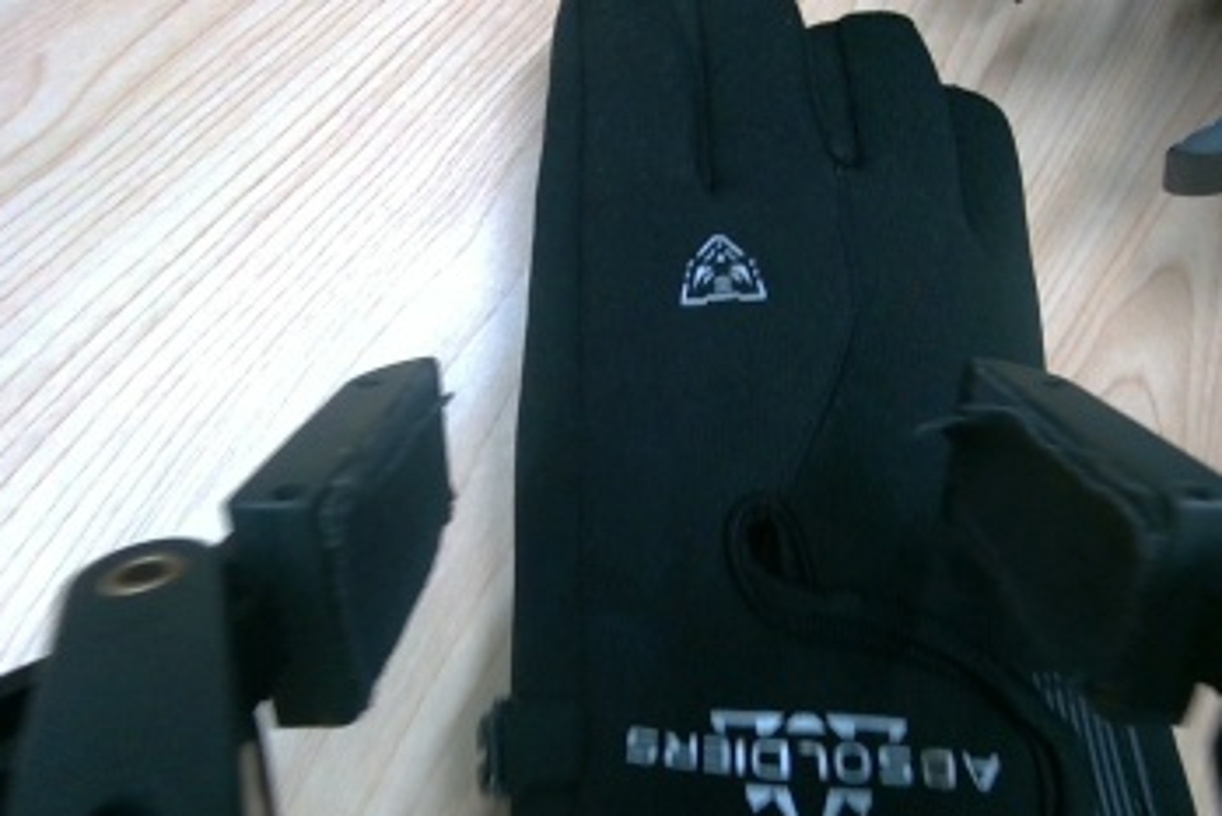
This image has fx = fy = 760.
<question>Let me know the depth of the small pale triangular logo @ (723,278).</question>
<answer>13 cm</answer>
